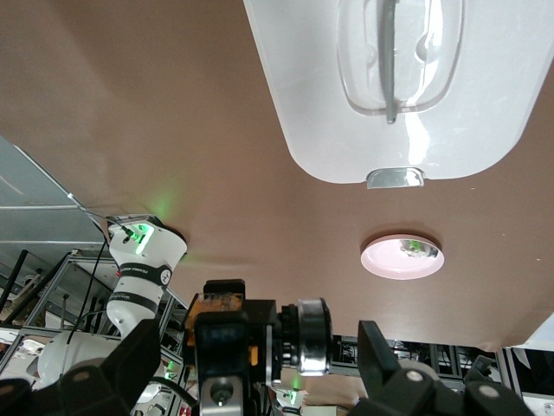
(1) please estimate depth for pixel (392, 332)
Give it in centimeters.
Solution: ~120.1 cm.
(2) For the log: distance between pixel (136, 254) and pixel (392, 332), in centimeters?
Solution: ~90.8 cm.
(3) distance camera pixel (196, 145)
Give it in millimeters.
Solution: ~616 mm.
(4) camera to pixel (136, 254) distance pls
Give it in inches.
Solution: ~32.6 in.
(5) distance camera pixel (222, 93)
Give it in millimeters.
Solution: ~518 mm.
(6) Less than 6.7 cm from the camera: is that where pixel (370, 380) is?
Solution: Nope.
